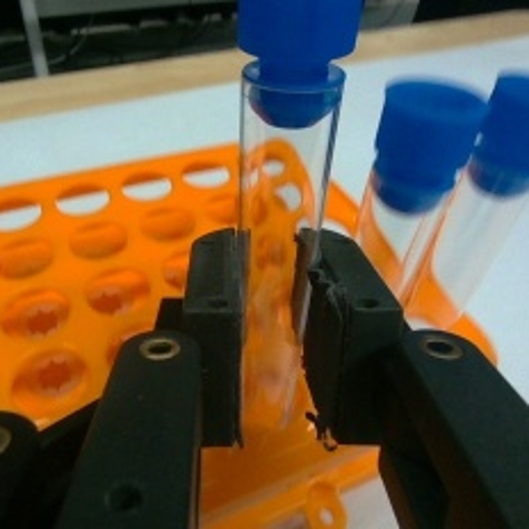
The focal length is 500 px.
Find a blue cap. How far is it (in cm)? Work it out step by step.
Location: (434, 112)
Edge pixels: (412, 213), (440, 82)
Size in pixels = sqrt((440 - 412)**2 + (213 - 82)**2) = 134 px
Real size ~ 2.2 cm
Distance = focal length * real size / size in pixels = 500 * 2.2 / 134 = 8.2 cm
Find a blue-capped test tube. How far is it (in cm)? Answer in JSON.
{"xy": [299, 17], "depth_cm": 5.6}
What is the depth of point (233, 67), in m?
0.413
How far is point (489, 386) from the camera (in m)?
0.063
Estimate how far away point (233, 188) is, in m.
0.178
